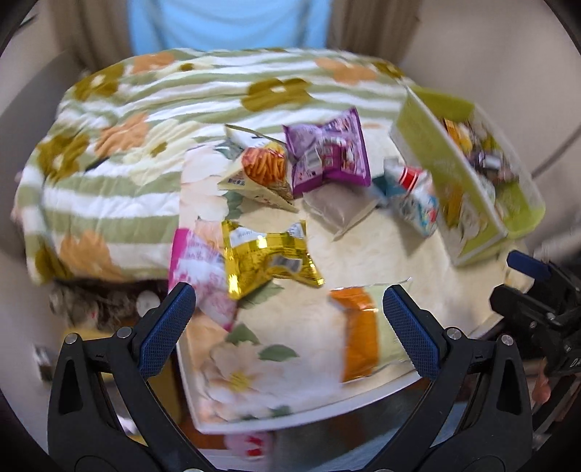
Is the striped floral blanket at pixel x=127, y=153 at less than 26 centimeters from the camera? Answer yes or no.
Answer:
No.
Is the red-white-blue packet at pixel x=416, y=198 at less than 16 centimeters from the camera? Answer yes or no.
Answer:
No.
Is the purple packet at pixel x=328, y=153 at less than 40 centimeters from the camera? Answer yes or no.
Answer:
Yes.
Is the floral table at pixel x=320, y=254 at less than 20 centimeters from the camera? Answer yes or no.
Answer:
No.
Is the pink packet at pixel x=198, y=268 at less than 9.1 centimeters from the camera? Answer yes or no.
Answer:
No.
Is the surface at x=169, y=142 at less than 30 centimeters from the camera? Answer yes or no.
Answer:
No.
